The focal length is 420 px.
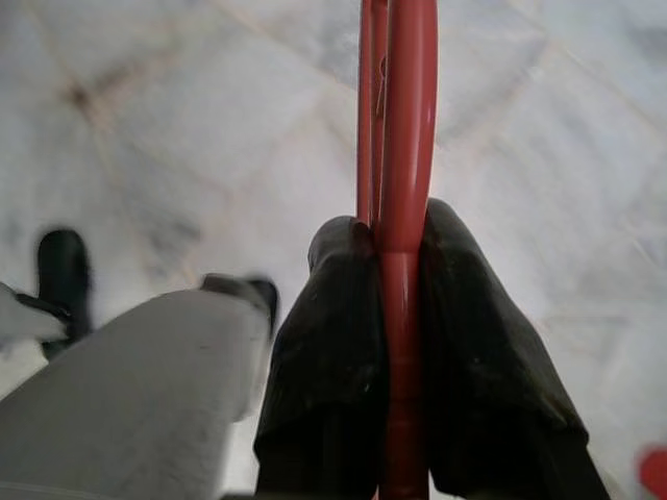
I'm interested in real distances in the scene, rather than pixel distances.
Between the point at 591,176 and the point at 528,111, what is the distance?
152mm

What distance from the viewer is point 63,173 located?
587mm

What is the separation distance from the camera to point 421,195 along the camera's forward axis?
0.07m

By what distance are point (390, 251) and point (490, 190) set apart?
64.5 cm

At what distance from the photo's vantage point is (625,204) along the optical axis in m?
0.70

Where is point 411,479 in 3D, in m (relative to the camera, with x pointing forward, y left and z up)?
(0.064, -0.012, -0.036)

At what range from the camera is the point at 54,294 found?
545 millimetres

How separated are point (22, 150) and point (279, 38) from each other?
39.4cm

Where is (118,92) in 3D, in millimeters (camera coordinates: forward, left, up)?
(591, 304, 217)

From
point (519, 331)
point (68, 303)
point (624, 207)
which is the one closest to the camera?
point (519, 331)

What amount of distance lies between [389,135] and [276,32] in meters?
0.62

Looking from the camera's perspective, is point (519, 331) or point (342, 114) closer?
point (519, 331)

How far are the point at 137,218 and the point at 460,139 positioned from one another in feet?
1.63

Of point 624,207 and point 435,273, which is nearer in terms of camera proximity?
point 435,273

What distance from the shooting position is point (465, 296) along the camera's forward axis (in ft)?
0.20

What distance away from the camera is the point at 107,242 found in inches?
23.51

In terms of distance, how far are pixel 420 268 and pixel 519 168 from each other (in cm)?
67.3

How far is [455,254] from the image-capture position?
69mm

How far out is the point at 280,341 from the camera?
6.2 cm

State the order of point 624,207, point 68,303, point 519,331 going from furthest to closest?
1. point 624,207
2. point 68,303
3. point 519,331

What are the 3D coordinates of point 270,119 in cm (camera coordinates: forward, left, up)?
(61.5, 9.3, 18.5)

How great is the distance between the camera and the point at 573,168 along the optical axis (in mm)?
683

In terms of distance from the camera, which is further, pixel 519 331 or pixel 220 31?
pixel 220 31
